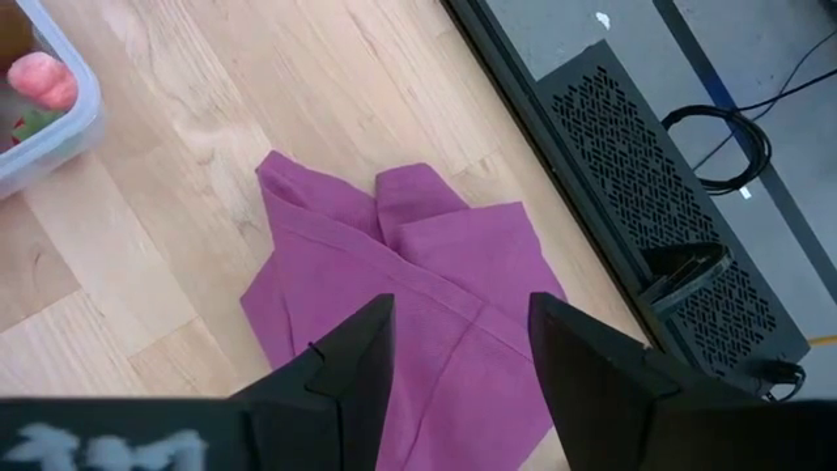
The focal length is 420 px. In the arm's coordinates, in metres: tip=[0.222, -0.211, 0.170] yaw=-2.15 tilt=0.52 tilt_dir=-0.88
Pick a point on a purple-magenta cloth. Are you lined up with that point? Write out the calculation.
Purple-magenta cloth: pixel (419, 288)
Spot straight below the gripper: (391, 302)
Error right in the image ≈ 0.013 m
Error up in the image ≈ 0.009 m
Image right, in the arm's axes = (cos(yaw), sin(yaw)) = (cos(-2.15), sin(-2.15)) = (-0.547, -0.837)
Image up, in the arm's axes = (-sin(yaw), cos(yaw)) = (0.837, -0.547)
Move = error right · image right + error up · image up = 0.013 · (-0.547, -0.837) + 0.009 · (0.837, -0.547) = (0.000, -0.016) m
Target = tip + move = (0.222, -0.211) + (0.000, -0.016) = (0.222, -0.227) m
Distance to move = √(0.000² + (-0.016)²) = 0.016 m
Lined up (within 0.02 m)? 0.016 < 0.02, so yes
